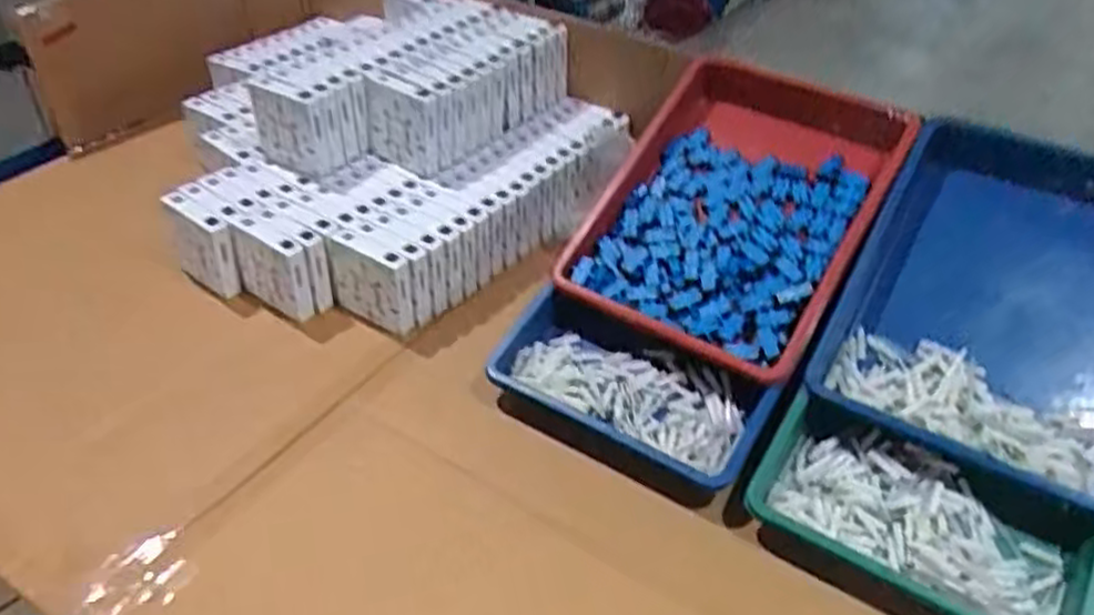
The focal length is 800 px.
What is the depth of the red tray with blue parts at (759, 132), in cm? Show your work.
Endpoints: (805, 82), (669, 344)
Physical size ≈ 28.8 cm
Size in pixels = √((805 - 669)² + (344 - 82)²) = 295 px
Depth = focal length × physical size / size in pixels = 800 × 28.8 / 295 = 78.1 cm
